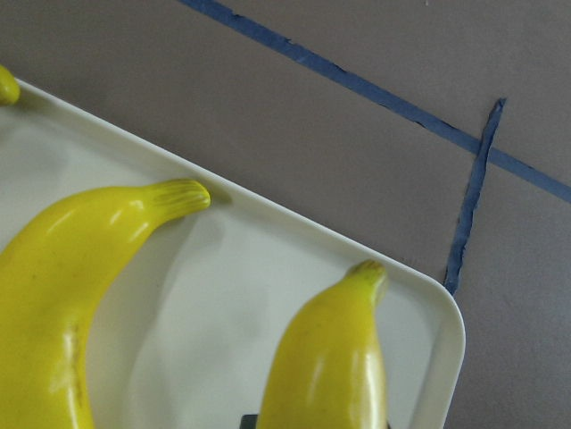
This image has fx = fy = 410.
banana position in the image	(330, 357)
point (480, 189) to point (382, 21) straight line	11.6 cm.
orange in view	No.
